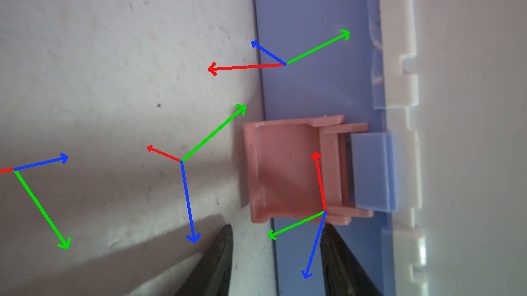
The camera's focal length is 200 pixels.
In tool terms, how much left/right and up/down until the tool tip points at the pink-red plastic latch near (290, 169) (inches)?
right 0.3 / up 0.8
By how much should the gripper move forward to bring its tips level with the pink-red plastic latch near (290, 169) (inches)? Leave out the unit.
0.9
